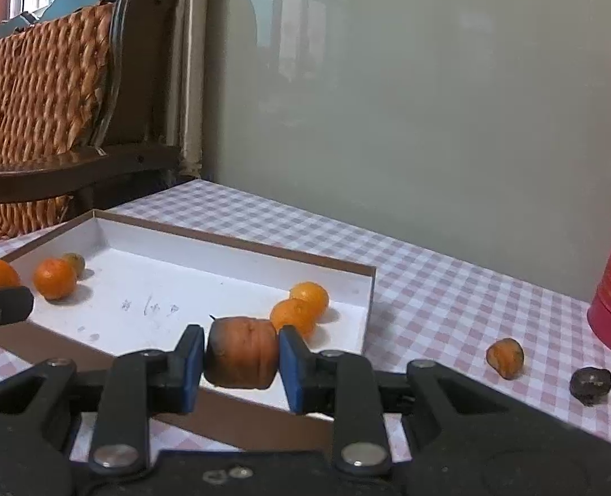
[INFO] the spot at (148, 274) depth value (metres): 0.41
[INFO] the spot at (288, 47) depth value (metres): 0.64
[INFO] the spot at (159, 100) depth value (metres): 0.72
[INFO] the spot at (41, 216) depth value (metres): 0.70
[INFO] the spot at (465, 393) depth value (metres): 0.08
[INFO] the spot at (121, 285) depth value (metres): 0.39
